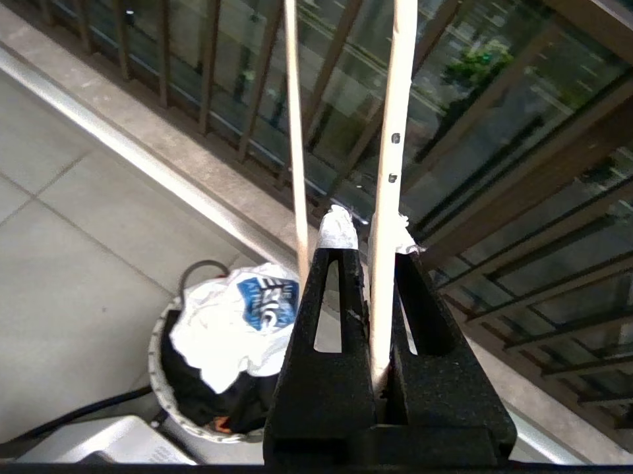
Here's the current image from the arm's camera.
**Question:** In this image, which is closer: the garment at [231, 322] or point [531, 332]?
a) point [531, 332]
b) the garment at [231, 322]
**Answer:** b

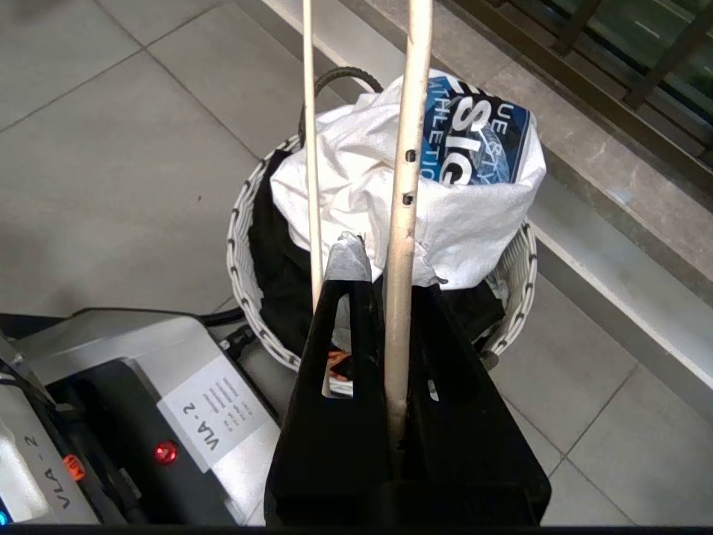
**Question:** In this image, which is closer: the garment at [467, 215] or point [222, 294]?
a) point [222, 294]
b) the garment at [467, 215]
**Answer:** b

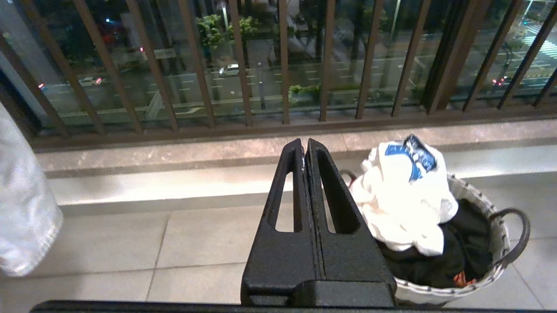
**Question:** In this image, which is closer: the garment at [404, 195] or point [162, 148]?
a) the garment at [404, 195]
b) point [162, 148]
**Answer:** a

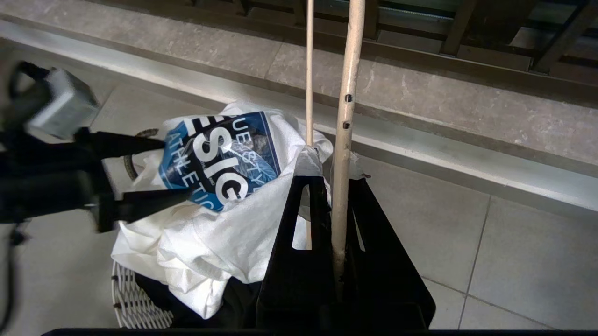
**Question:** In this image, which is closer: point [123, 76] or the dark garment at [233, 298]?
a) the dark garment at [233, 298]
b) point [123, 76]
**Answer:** a

